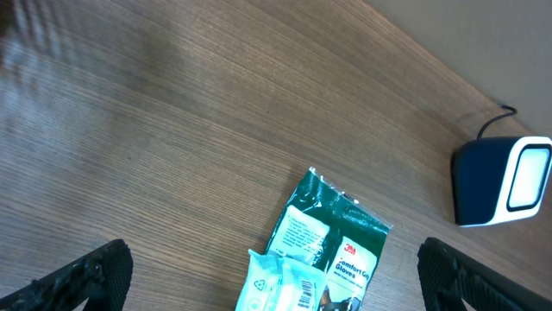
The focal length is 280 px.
- how far forward must the claw go to be level with the barcode at [305, 298]
Answer in a sentence.
- The approach depth from the fingertips to the barcode at [305, 298] is about 103 mm.
- Gripper needs to go left or right to reach the barcode at [305, 298]? Answer in a sentence.
- The barcode at [305, 298] is positioned to the gripper's right.
- In the hand cam, gripper up or down to aim squarely at the barcode at [305, 298]? Answer in a sentence.
- In the wrist camera image, pointing straight at the barcode at [305, 298] requires the gripper to move down.
